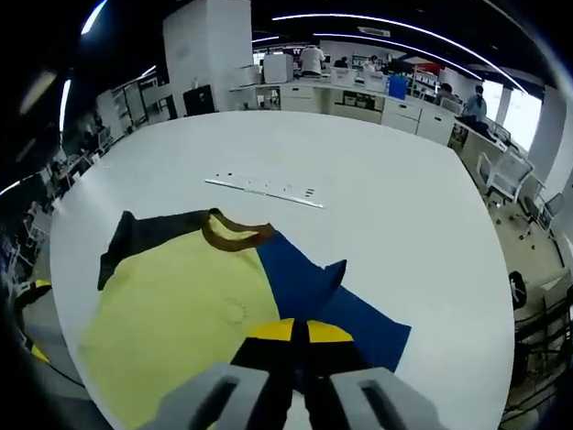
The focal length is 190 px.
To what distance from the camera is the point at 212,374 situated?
48mm

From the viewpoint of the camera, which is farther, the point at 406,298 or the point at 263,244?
the point at 263,244

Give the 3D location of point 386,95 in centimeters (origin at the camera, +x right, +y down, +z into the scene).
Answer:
(99.7, -125.7, 152.2)

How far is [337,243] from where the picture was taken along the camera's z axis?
0.288m

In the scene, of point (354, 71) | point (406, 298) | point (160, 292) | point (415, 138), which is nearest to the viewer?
point (406, 298)

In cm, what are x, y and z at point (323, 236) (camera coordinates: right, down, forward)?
(5.8, 3.3, 30.0)

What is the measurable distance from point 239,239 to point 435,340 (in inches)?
12.93

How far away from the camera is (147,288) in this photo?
239mm

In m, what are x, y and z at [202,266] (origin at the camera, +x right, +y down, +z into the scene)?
(-0.129, 0.076, 0.267)

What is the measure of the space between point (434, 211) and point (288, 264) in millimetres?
328

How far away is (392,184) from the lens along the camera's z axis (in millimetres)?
392

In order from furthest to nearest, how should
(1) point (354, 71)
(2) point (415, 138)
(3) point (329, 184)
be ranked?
(1) point (354, 71)
(2) point (415, 138)
(3) point (329, 184)

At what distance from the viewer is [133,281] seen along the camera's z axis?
24.8cm

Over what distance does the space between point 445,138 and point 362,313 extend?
224.6cm

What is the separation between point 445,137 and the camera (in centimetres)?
143.6

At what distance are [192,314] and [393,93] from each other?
234.0 cm

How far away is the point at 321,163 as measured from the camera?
46.0 cm

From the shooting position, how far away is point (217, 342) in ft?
0.614

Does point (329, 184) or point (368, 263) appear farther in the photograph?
point (329, 184)

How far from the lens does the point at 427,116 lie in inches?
55.20

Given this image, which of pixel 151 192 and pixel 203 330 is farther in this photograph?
pixel 151 192

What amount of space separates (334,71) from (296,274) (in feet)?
7.041

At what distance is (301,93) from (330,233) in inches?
82.44
